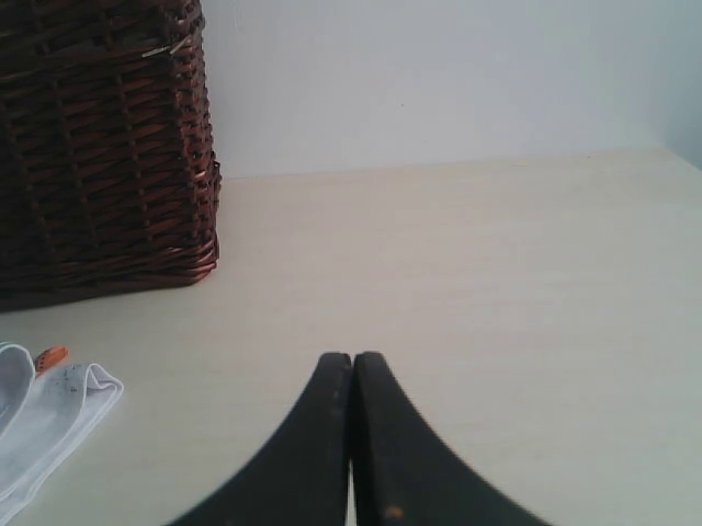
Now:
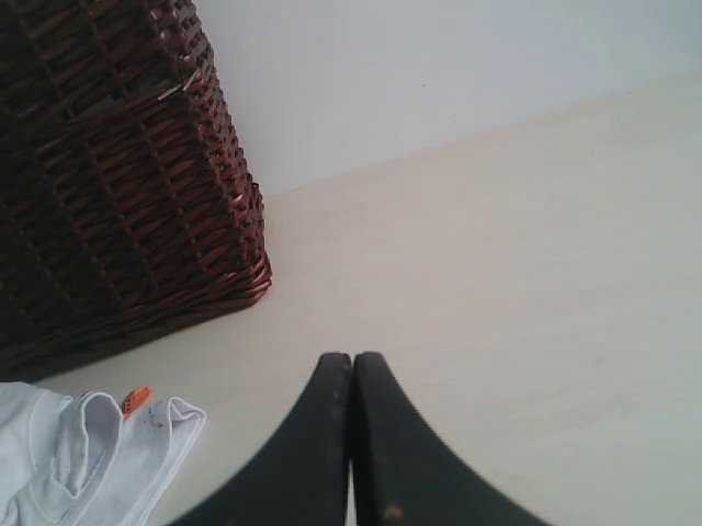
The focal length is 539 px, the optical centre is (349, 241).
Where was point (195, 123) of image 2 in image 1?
[175, 89]
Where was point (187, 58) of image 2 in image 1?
[180, 22]
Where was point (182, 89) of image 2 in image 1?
[169, 51]
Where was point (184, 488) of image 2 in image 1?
[88, 459]
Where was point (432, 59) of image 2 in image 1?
[416, 82]
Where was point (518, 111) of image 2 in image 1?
[485, 150]
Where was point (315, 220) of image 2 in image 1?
[271, 213]
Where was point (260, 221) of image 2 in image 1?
[215, 202]
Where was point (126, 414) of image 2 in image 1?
[38, 372]
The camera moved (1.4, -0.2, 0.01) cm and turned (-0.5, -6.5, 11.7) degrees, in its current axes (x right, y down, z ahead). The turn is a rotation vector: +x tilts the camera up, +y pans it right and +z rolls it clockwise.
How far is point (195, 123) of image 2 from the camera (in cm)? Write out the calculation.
Same point in image 1: (175, 89)
Lens distortion: small
Corrected for the turn = (175, 89) rotated by (0.5, 6.5, -11.7) degrees = (213, 120)
Disparity in x = 213 - 195 = 18 px
Pixels from centre = 213 - 349 = -136 px
Depth = (focal length · move right - pixels from centre · move ahead) / disparity = (539 · 1.4 - (-136) · 0.01) / 18 = (754.6 - (-1.36)) / 18 = 755.96 / 18 = 42.0 cm
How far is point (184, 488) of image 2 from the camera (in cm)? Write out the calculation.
Same point in image 1: (88, 459)
Lens distortion: small
Corrected for the turn = (88, 459) rotated by (0.5, 6.5, -11.7) degrees = (206, 485)
Disparity in x = 206 - 184 = 22 px
Pixels from centre = 206 - 349 = -143 px
Depth = (focal length · move right - pixels from centre · move ahead) / disparity = (539 · 1.4 - (-143) · 0.01) / 22 = (754.6 - (-1.43)) / 22 = 756.03 / 22 = 34.4 cm
